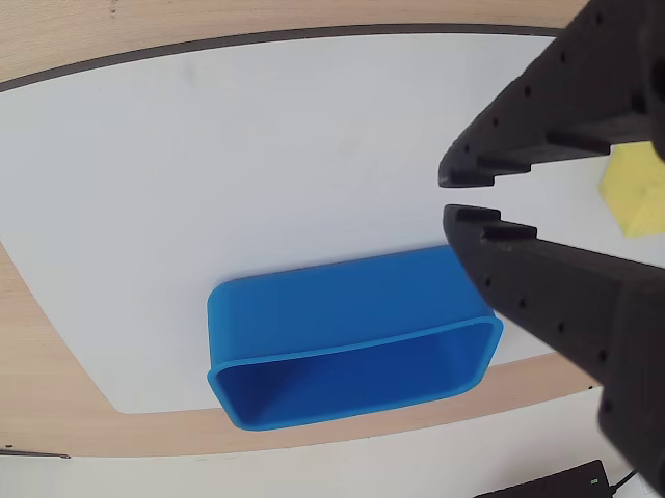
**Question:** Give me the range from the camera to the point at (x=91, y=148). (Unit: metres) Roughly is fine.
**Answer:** ~0.22 metres.

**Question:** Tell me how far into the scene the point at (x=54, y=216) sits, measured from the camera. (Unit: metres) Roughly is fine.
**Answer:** ~0.24 metres.

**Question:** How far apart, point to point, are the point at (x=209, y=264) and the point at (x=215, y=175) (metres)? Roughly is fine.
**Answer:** ~0.08 metres.

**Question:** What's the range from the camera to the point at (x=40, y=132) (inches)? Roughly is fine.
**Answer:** ~8 inches.

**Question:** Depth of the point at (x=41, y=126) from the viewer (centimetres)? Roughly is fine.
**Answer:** ~20 centimetres.

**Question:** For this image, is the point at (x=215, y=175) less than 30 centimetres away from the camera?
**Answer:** Yes.

